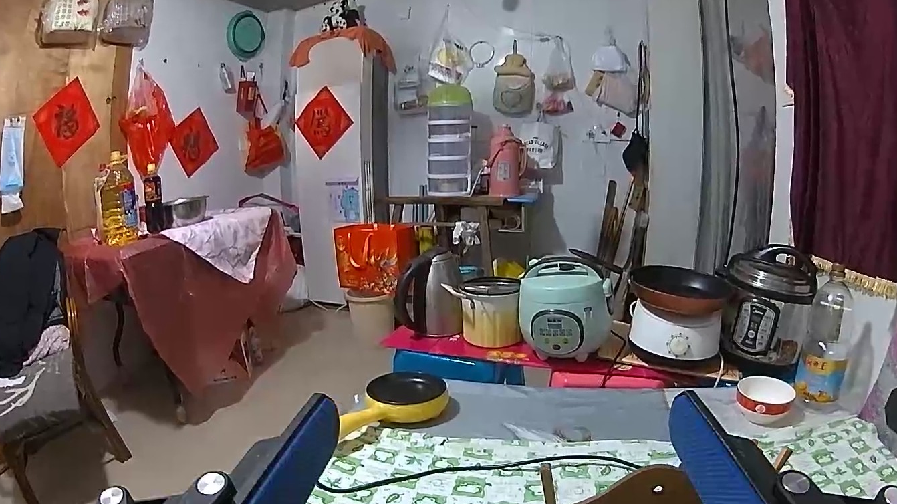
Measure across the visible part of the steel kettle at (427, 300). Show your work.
Physical span ≈ 22.5 cm
Edges: (426, 251), (429, 336)
Span in the image = √((429 − 426)² + (336 − 251)²) = 85 px
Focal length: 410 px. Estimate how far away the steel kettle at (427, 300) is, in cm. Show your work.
Distance = focal length × physical span ÷ span in the image = 410 × 22.5 ÷ 85 = 108.5 cm
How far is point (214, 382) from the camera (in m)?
1.548
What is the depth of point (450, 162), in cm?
211.1
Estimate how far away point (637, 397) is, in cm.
77.1
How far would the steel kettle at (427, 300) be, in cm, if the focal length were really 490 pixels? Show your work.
Distance = focal length × physical span ÷ span in the image = 490 × 22.5 ÷ 85 = 129.7 cm
